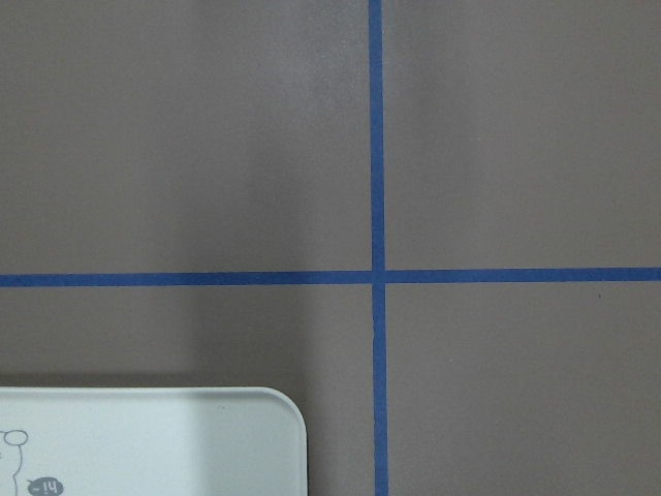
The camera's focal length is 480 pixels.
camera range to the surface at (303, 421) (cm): 35.5
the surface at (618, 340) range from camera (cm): 35.6
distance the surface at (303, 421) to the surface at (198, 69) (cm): 28.3
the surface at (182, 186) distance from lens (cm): 37.4
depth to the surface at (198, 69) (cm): 37.6
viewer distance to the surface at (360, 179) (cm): 36.8
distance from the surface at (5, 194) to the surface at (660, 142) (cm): 51.1
